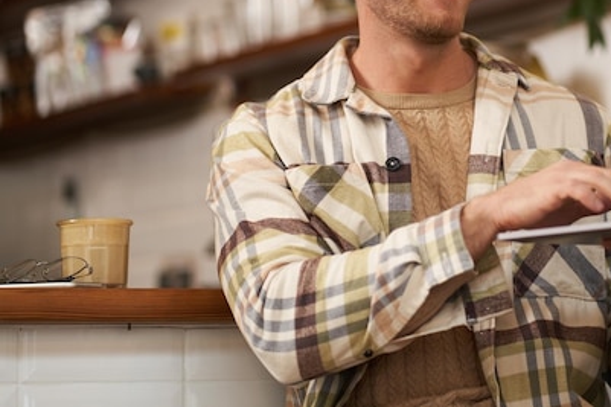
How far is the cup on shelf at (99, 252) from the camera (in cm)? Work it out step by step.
Opposite edges: (60, 252), (129, 252)
True size ~ 9.9 cm
Apparent size = 129 - 60 = 69 px
Focal length ~ 1550 px
Distance from the camera = focal length * true size / apparent size = 1550 * 9.9 / 69 = 222.4 cm
